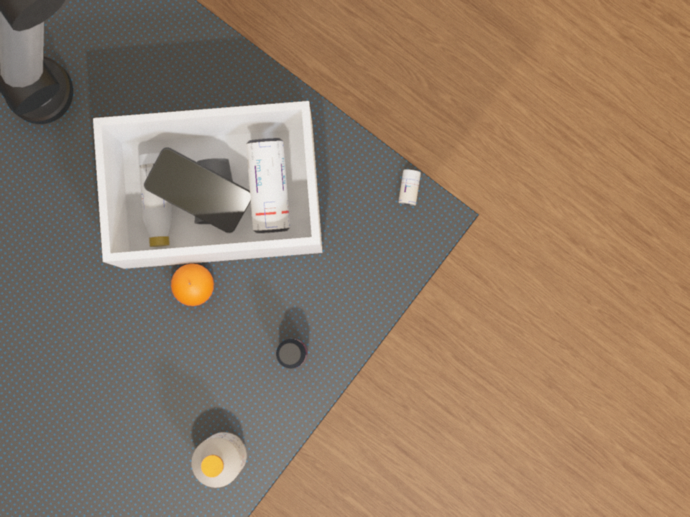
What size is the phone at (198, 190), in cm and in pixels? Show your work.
Physical size ~ 14.5 cm
Endpoints: (153, 166), (242, 214)
Size in pixels = sqrt((242 - 153)**2 + (214 - 166)**2) = 101 px
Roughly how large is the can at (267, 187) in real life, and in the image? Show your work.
Physical size ~ 13.3 cm
Endpoints: (264, 138), (271, 232)
Size in pixels = sqrt((271 - 264)**2 + (232 - 138)**2) = 94 px
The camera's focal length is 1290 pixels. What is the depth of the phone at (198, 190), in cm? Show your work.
Distance = focal length * physical size / size in pixels = 1290 * 14.5 / 101 = 185.2 cm
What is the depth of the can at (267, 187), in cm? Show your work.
Distance = focal length * physical size / size in pixels = 1290 * 13.3 / 94 = 182.5 cm
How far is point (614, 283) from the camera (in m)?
2.86
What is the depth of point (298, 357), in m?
1.82
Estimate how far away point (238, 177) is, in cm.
196.0
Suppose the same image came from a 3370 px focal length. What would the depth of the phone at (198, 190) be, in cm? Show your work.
Distance = focal length * physical size / size in pixels = 3370 * 14.5 / 101 = 483.8 cm
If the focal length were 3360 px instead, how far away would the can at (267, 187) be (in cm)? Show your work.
Distance = focal length * physical size / size in pixels = 3360 * 13.3 / 94 = 475.4 cm
